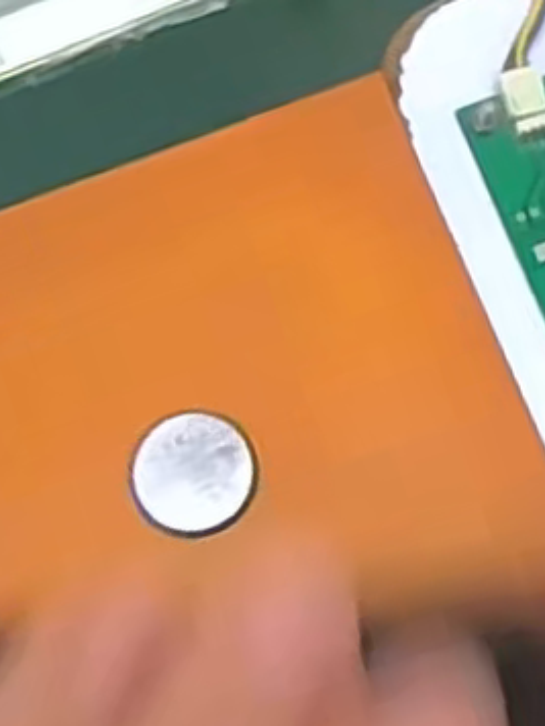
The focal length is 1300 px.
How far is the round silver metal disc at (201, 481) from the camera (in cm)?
30.8
